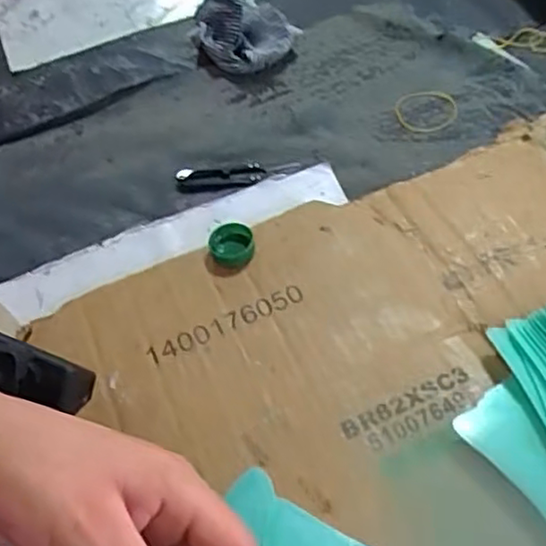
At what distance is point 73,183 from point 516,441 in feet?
1.266

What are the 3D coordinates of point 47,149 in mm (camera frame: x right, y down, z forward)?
(-194, -106, 563)

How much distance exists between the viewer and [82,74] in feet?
2.093

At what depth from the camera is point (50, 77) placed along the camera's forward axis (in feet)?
2.092

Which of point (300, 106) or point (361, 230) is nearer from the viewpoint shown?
point (361, 230)

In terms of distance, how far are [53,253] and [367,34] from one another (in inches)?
14.35

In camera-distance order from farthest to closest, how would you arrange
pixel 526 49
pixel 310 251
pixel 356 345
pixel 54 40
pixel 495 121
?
pixel 54 40
pixel 526 49
pixel 495 121
pixel 310 251
pixel 356 345

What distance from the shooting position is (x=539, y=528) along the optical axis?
0.332m

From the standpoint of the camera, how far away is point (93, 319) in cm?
44.8

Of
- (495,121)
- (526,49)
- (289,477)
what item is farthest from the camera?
(526,49)

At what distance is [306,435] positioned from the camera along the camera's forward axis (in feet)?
1.253

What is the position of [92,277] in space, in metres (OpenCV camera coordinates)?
(-0.132, 0.003, 0.484)

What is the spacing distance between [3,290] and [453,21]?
1.564 ft

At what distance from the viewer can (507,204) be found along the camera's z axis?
47.0cm

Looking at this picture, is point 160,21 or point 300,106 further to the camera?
point 160,21

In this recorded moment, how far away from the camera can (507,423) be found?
360 millimetres

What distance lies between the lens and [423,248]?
17.87 inches

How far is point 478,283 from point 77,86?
0.420 metres

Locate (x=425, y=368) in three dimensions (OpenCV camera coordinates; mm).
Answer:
(92, 57, 397)

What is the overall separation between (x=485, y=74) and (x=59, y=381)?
1.459ft

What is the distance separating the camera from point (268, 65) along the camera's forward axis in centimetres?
59.9

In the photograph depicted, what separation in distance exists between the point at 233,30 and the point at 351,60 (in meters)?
0.115

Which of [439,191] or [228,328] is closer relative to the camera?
[228,328]
